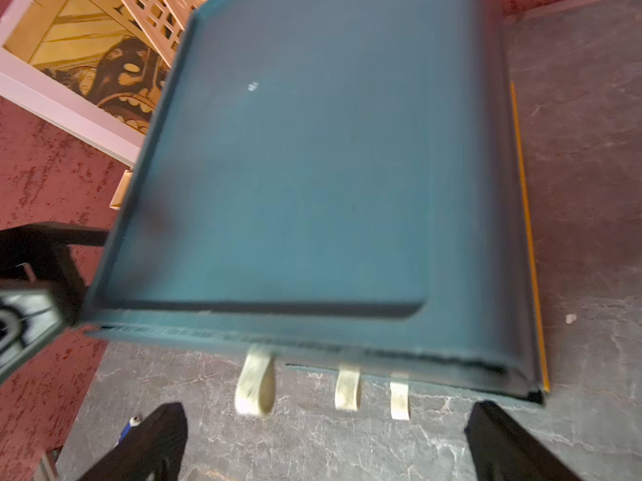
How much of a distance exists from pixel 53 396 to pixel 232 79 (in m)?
0.711

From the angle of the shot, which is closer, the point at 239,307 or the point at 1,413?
the point at 239,307

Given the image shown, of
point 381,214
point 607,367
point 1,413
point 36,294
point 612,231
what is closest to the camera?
point 381,214

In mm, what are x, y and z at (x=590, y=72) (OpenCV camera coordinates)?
(235, -137, 278)

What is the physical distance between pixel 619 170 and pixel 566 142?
4.4cm

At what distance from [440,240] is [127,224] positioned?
16.4cm

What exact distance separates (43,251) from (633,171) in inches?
15.96

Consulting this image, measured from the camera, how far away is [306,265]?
0.311 feet

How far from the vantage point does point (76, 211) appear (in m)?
0.590

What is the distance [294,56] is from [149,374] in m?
0.510

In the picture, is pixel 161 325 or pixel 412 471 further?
pixel 412 471

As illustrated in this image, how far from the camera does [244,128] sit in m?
0.140

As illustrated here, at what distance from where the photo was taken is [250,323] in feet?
0.304

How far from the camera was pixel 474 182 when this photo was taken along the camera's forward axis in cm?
7.2

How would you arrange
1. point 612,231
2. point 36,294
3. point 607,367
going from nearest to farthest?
point 36,294 < point 607,367 < point 612,231

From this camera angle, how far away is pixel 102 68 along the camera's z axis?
438 millimetres

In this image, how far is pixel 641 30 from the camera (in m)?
0.266

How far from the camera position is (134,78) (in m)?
0.462

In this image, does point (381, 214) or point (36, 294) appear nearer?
point (381, 214)

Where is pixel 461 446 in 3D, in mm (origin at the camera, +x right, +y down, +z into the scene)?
(105, 144, 241)

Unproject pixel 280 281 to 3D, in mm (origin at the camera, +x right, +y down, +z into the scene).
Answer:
(-12, 11, 98)

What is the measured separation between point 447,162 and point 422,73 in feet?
0.106

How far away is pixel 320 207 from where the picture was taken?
0.327ft
